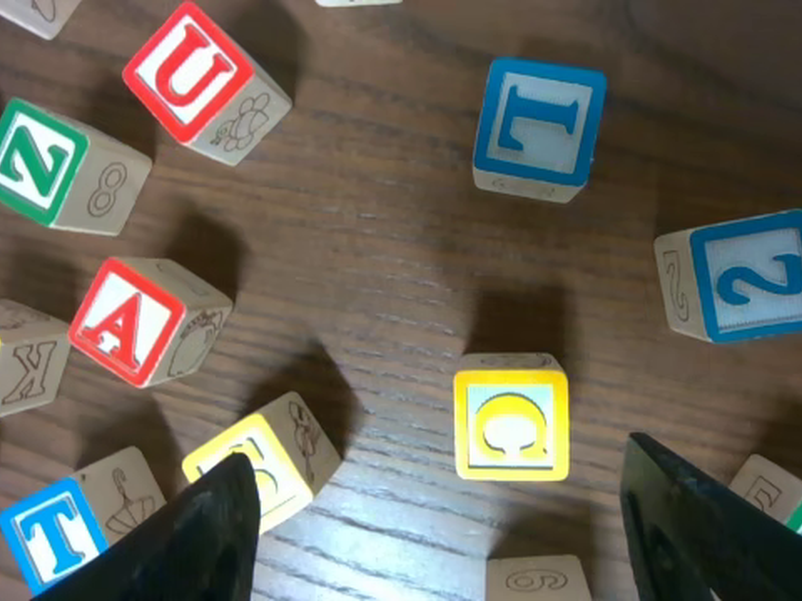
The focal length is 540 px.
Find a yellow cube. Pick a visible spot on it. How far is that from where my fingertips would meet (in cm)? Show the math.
Where the fingertips would meet: at (422, 496), depth: about 9.5 cm
Yellow cube: at (513, 414), depth: about 14.2 cm
Ahead = object depth - fingertip depth = 14.2 - 9.5 = 4.7 cm
Right of the fingertips: about 2.4 cm
Down from the fingertips: about -0.4 cm
Total distance = sqrt(ahead^2 + right^2 + down^2) = sqrt(4.7^2 + 2.4^2 + (-0.4)^2) = 5.3 cm
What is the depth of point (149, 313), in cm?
15.5
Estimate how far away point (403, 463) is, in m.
0.177
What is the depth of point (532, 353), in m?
0.171
